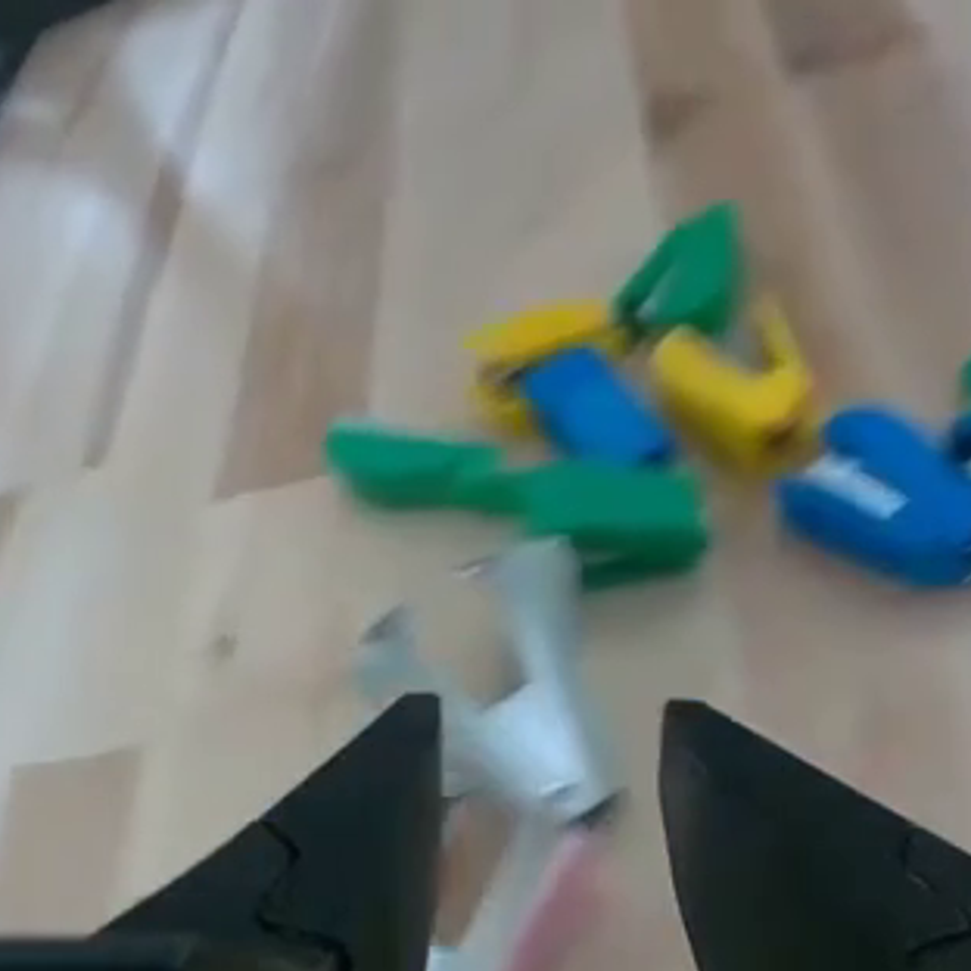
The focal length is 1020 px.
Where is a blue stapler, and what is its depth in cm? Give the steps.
Pixel: (882, 499)
Endpoints: (856, 559), (941, 451)
Apparent size = √((941 − 856)² + (559 − 451)²) = 137 px
Physical size ≈ 2.5 cm
Depth = focal length × physical size / apparent size = 1020 × 2.5 / 137 = 18.6 cm
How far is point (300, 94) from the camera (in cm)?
41.1
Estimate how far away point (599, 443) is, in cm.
22.3
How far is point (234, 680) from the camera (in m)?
0.242
